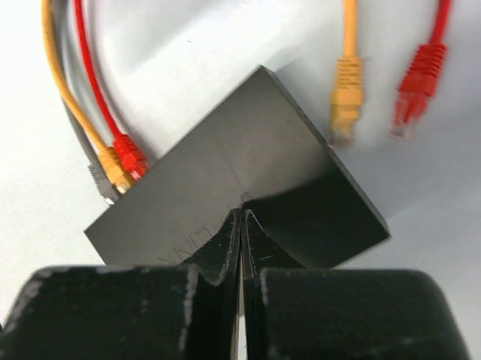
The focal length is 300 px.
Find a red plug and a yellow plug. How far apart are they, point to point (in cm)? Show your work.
Red plug: at (132, 159), depth ~ 18.4 cm
Yellow plug: at (119, 178), depth ~ 18.6 cm
Offset across the image ~ 1.5 cm
Depth offset = 18.6 - 18.4 = 0.2 cm
Distance = sqrt(offset across the image**2 + depth offset**2) = sqrt(1.5**2 + 0.2**2) = 1.5 cm
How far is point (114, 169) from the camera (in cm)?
18.7
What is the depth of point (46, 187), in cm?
23.0
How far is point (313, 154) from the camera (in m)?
0.130
